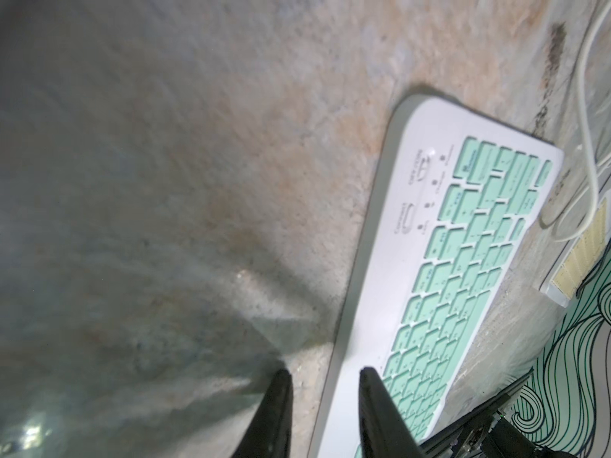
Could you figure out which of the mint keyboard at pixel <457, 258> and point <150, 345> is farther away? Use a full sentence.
Out of the mint keyboard at pixel <457, 258> and point <150, 345>, the one further from the camera is the mint keyboard at pixel <457, 258>.
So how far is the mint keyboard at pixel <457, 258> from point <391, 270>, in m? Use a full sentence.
The estimated distance from point <391, 270> to the mint keyboard at pixel <457, 258> is 0.048 m.
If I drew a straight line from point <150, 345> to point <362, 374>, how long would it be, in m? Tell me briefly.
As the crow flies, point <150, 345> to point <362, 374> is 0.065 m.
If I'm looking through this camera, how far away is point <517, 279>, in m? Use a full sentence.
Seen from the camera, point <517, 279> lies at a depth of 0.209 m.
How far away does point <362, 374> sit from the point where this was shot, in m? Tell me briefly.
In camera coordinates, point <362, 374> has a depth of 0.087 m.
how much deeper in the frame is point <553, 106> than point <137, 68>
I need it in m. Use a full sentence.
The camera's distance to point <553, 106> is greater than its distance to point <137, 68> by 0.078 m.
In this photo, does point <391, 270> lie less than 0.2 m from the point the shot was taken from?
yes
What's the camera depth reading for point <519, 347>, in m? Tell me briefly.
The camera's distance to point <519, 347> comes out to 0.351 m.
